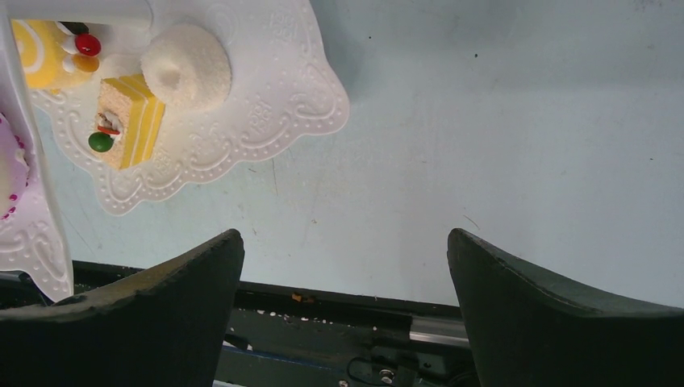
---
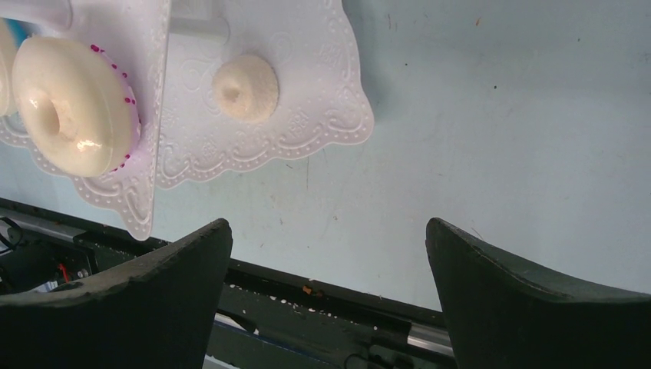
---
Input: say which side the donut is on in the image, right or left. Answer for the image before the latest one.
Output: Left
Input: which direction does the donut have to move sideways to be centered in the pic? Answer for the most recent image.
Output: Right
